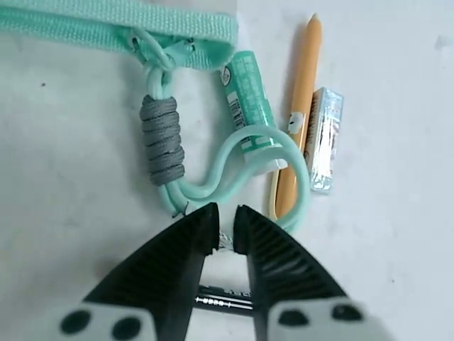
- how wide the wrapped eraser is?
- 0.016 m
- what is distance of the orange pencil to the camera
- 0.175 m
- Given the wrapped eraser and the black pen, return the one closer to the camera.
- The black pen
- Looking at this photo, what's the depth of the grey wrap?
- 0.127 m
